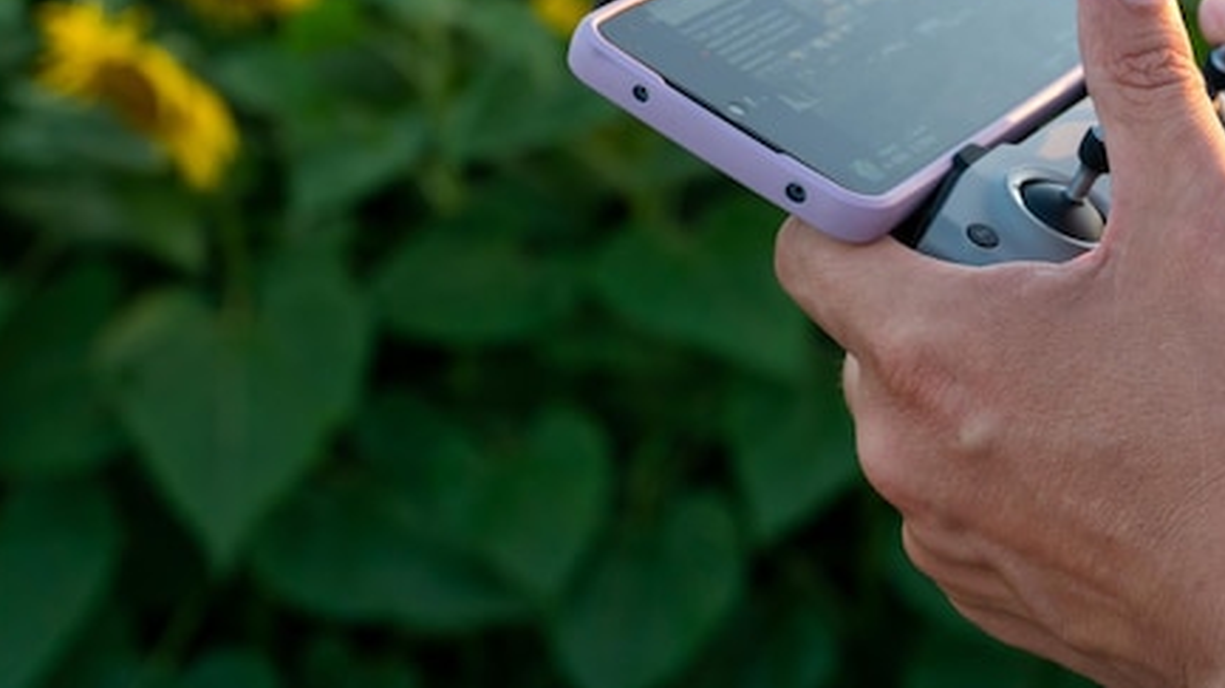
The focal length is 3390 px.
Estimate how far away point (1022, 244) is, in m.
0.696
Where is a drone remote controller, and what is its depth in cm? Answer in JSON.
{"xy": [935, 97], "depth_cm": 75.1}
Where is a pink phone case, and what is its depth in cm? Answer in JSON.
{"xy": [762, 157], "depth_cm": 70.4}
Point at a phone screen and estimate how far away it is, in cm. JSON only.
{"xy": [867, 35], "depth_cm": 76.1}
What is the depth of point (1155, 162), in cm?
65.9
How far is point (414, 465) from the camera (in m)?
1.121
